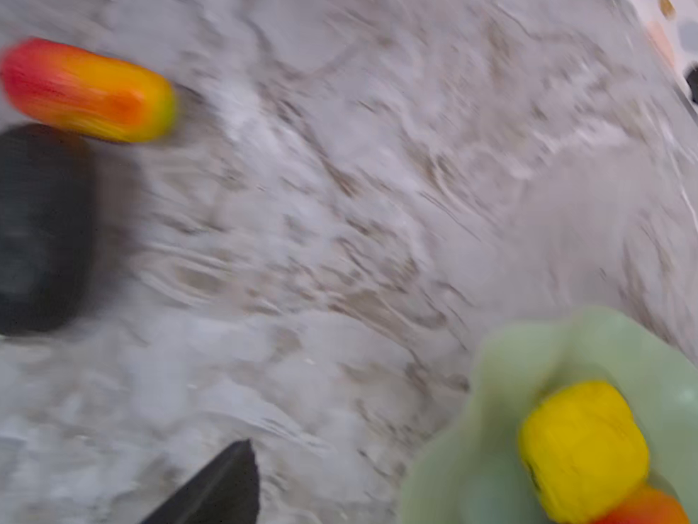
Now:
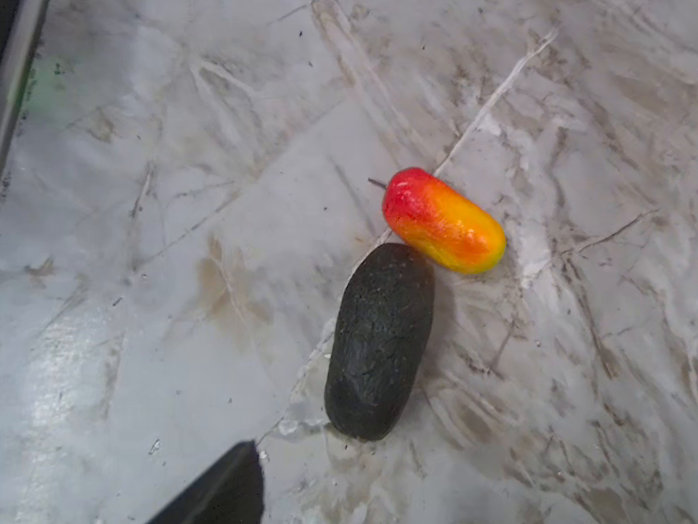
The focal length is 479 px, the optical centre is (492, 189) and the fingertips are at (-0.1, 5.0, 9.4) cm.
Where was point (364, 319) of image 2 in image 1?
out of view
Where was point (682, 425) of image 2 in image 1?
[431, 215]
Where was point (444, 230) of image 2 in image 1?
[85, 96]
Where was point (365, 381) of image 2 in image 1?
[1, 272]
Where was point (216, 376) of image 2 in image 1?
out of view
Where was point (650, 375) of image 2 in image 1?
[394, 182]
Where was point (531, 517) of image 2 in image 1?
[283, 339]
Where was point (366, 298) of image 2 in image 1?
out of view
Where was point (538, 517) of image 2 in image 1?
[292, 336]
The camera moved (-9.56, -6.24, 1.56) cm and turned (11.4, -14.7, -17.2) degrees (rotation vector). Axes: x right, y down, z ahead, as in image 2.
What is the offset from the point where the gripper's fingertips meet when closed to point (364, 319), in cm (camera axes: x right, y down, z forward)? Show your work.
Same point in image 1: out of view, so can't triangulate
Depth ~ 23.2 cm
Right of the camera ~ -6.2 cm
Down from the camera ~ 5.9 cm
From the fingertips = (right, down, depth) - fingertips = (-6.2, 5.9, 23.2) - (-0.1, 5.0, 9.4) = (-6.1, 0.9, 13.8) cm
Would closing now pinch that exact spot? no
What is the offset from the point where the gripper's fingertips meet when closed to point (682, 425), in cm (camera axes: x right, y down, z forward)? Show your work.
Same point in image 1: (431, 215)
Lens distortion: small
Corrected for the turn = (431, 215) rotated by (-11.4, 14.7, 17.2) degrees = (533, 311)
Shift in x = 533 - 682 = -149 px
Pixels from centre = 533 - 492 = 41 px
Depth = (focal length * move right - pixels from centre * move ahead) / shift = (479 * (-9.56) - 41 * 1.56) / (-149) = (-4579.24 - 63.96) / (-149) = -4643.2 / (-149) = 31.2 cm
Right of the camera ~ 12.3 cm
Down from the camera ~ 14.4 cm
From the fingertips = (right, down, depth) - fingertips = (12.3, 14.4, 31.2) - (-0.1, 5.0, 9.4) = (12.4, 9.4, 21.8) cm
Would closing now pinch that exact spot? no
